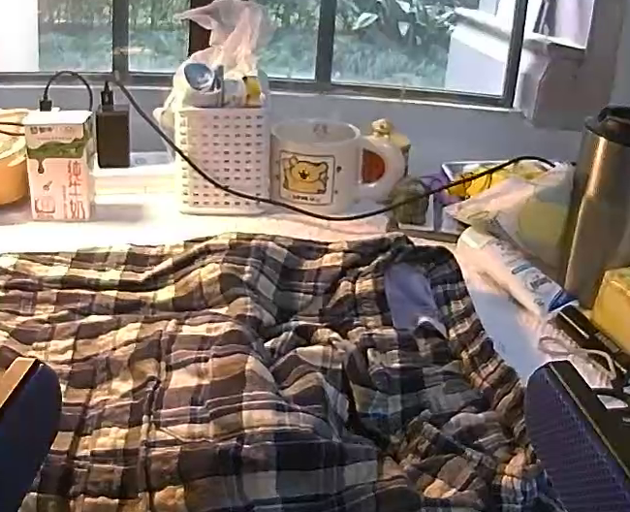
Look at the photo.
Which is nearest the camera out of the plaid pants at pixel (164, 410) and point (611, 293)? the plaid pants at pixel (164, 410)
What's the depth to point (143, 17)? 205.0 centimeters
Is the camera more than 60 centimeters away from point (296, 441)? no
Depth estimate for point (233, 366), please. 30.3 centimeters
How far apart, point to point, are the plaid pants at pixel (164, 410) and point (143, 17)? 209.0 centimeters
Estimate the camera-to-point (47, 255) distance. 49.4 centimeters
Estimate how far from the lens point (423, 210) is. 59.7 centimeters
